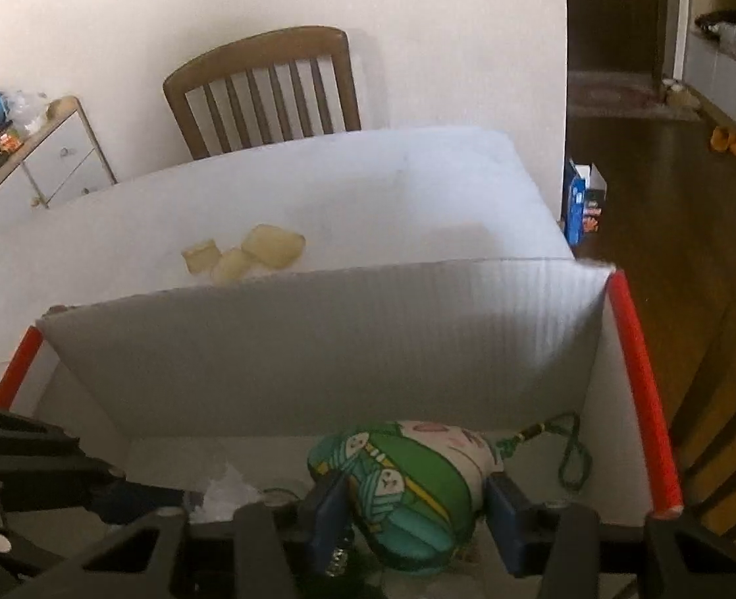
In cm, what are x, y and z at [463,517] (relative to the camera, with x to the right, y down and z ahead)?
(2.5, 5.9, 12.3)

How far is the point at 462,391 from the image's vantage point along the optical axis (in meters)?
0.222

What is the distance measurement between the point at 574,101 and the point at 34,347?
2574mm

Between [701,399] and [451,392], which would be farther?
[701,399]

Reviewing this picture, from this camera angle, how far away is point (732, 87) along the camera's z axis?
1766mm

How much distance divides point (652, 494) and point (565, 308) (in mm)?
86

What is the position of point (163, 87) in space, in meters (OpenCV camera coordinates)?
(-0.499, -0.523, 1.036)

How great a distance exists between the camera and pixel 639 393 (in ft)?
0.423

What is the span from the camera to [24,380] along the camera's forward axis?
0.204m

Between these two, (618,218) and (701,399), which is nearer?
(701,399)

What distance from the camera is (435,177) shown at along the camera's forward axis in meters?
0.433

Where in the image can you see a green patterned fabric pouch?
(403, 485)

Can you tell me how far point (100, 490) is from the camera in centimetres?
15.3

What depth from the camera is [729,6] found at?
1.802 m

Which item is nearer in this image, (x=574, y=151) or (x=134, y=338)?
(x=134, y=338)

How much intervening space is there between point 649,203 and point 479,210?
1554 millimetres

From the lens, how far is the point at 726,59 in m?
1.746

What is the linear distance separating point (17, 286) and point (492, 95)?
1.119 meters
